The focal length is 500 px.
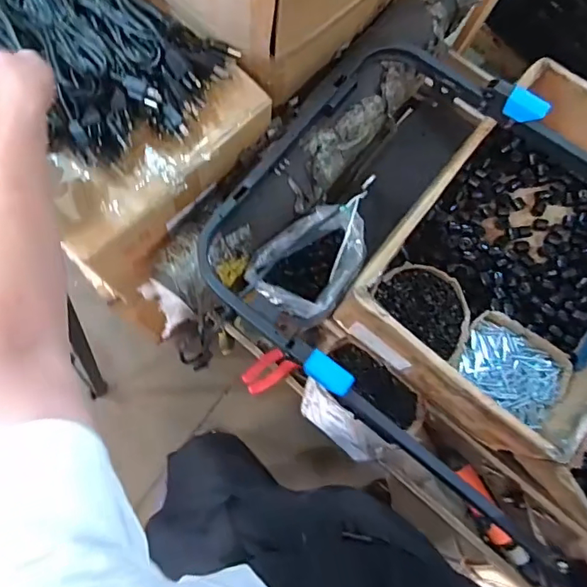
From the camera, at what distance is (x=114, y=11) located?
0.65 m

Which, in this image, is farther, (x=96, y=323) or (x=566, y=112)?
(x=96, y=323)

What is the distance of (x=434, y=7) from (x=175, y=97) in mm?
498

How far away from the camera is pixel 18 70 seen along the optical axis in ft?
1.50

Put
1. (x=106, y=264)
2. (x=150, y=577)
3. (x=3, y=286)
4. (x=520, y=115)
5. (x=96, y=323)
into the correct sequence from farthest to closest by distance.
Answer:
(x=96, y=323)
(x=520, y=115)
(x=106, y=264)
(x=3, y=286)
(x=150, y=577)

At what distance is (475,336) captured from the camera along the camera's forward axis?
32.54 inches

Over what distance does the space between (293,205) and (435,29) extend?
15.55 inches

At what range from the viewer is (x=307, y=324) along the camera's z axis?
2.961 ft

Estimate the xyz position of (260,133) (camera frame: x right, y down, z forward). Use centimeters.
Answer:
(-5.0, -23.7, 72.3)

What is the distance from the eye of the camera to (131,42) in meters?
0.65

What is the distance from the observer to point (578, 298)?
2.913ft

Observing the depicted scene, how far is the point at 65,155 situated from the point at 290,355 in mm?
404

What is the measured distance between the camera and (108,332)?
150.4 cm

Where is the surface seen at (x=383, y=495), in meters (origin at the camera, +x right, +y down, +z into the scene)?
(0.233, 0.533, 1.442)

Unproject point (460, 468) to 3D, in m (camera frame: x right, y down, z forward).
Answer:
(0.263, 0.275, 0.871)

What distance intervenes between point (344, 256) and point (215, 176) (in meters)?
0.23

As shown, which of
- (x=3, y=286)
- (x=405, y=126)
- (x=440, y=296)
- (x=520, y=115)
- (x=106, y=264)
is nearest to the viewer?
(x=3, y=286)

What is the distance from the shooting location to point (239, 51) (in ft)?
2.22

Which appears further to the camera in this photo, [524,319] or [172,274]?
[524,319]

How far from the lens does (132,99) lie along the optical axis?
2.008 feet

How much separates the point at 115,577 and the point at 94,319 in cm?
134.7

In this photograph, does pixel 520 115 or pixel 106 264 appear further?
pixel 520 115

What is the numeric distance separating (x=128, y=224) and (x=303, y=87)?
374mm
